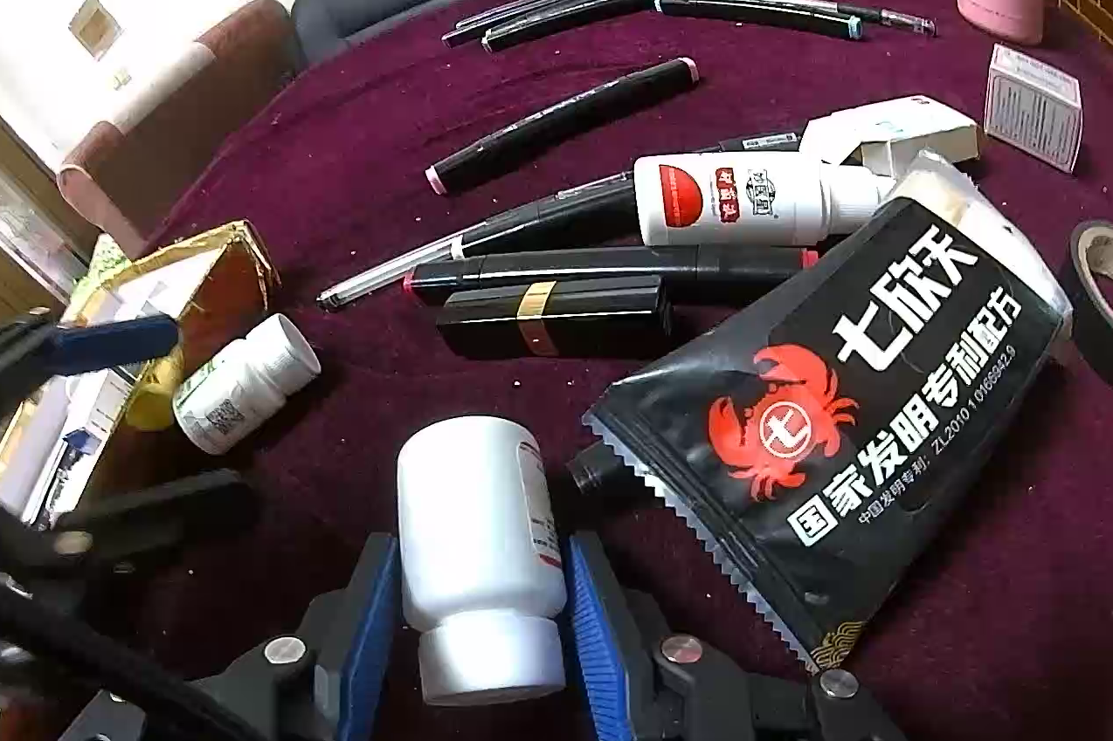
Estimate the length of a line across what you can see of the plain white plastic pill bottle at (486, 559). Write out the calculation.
Real size ≈ 3.3 cm
Edge pixels: (401, 570), (559, 550)
Size in pixels = √((559 − 401)² + (570 − 550)²) = 159 px
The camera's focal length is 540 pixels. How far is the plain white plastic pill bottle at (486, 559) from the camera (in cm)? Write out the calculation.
Depth = focal length × real size ÷ size in pixels = 540 × 3.3 ÷ 159 = 11.2 cm
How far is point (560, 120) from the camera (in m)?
0.23
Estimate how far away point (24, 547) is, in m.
0.09
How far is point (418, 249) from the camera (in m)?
0.23
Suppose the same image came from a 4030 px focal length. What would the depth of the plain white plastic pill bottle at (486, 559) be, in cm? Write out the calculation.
Depth = focal length × real size ÷ size in pixels = 4030 × 3.3 ÷ 159 = 83.6 cm
